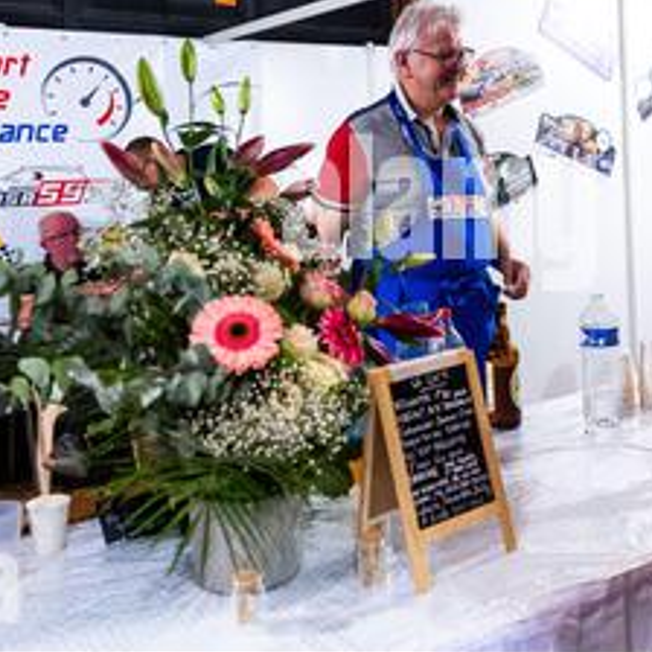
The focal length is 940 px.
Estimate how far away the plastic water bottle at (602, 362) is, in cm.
185.9
